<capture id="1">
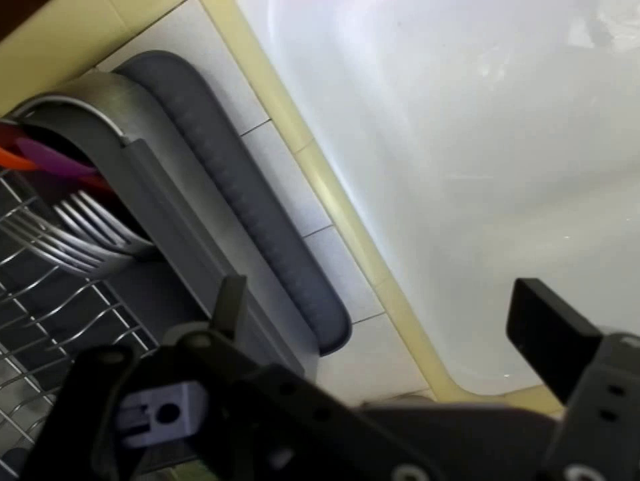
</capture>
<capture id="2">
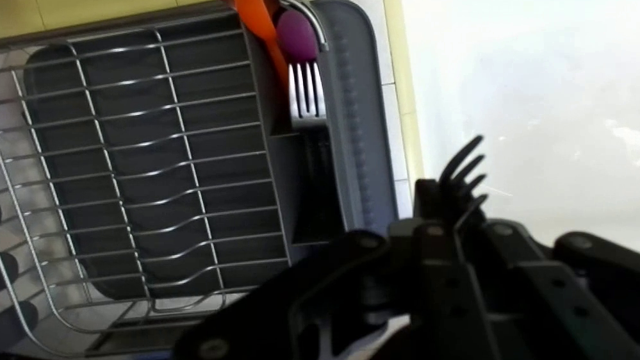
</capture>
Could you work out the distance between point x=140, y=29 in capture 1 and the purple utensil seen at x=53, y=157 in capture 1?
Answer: approximately 178 millimeters
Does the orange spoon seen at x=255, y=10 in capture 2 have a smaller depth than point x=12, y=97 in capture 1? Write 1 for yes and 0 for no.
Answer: 1
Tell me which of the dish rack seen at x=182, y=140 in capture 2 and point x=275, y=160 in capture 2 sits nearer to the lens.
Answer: point x=275, y=160 in capture 2
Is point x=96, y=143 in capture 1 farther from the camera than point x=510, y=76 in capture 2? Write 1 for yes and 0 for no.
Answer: 0
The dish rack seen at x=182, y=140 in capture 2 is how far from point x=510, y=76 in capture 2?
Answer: approximately 443 millimeters
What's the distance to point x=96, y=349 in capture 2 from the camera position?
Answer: approximately 531 millimeters
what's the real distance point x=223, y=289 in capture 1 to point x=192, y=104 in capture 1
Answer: approximately 252 millimeters
